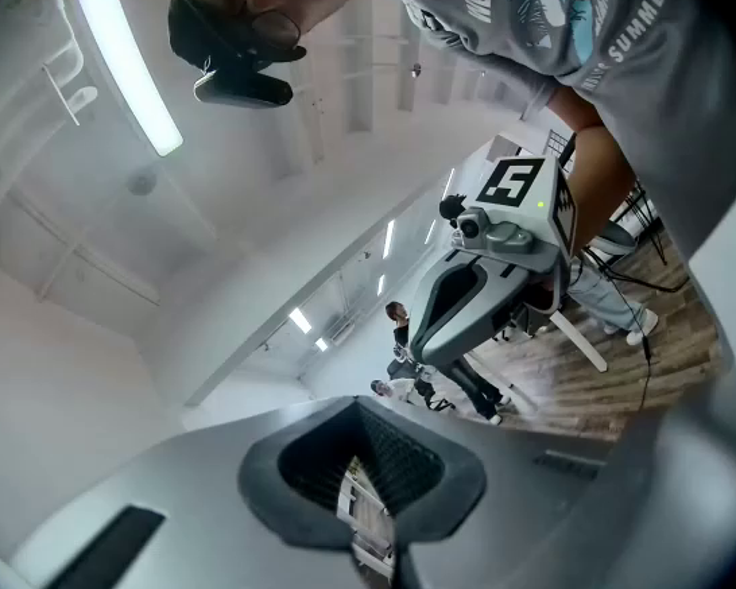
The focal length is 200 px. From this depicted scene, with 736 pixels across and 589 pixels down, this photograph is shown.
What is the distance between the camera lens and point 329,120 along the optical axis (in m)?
2.140

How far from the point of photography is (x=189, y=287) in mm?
1550

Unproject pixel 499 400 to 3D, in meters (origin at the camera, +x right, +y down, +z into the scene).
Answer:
(1.385, 1.092, 1.792)

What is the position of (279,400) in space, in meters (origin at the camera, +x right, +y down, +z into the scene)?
(-1.725, 2.113, 3.515)

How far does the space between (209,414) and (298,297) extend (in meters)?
1.355

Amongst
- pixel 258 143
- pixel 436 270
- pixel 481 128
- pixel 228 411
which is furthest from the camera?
pixel 481 128

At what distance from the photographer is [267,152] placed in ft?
5.798

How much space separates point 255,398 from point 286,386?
6.071ft

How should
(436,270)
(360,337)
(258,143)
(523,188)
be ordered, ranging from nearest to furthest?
(523,188), (436,270), (258,143), (360,337)

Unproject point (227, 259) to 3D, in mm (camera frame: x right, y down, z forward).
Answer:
(-1358, -352, 1707)

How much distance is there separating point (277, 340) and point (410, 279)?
4.307 m

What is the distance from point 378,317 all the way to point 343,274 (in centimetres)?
231.9

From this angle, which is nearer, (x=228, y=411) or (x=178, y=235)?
(x=178, y=235)

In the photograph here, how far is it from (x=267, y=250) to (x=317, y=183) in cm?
103.0

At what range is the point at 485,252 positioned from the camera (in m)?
0.176

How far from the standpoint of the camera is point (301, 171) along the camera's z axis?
224.2cm

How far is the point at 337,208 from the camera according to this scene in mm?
2051

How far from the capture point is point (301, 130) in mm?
1758

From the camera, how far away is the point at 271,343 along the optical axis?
11.502 feet

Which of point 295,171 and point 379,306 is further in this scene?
point 379,306

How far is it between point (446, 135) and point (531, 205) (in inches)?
166.94

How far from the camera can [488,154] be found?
15.018 ft

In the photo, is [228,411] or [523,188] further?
[228,411]
